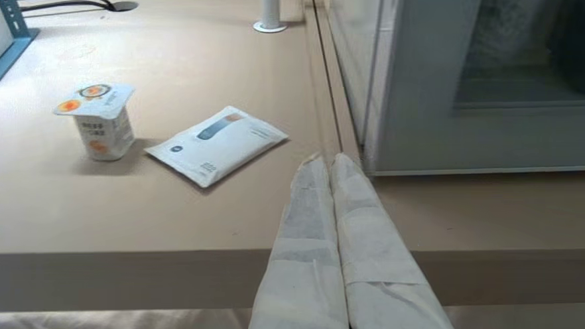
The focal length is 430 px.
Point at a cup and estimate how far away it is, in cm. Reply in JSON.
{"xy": [97, 120], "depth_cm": 41.6}
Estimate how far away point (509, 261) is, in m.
0.38
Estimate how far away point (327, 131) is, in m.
0.46
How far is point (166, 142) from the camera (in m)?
0.47
